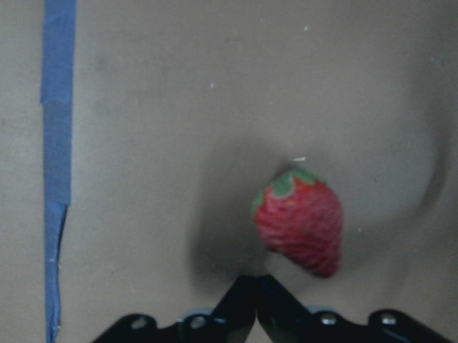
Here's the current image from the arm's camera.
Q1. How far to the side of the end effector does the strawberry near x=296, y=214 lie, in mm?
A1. right 13 mm

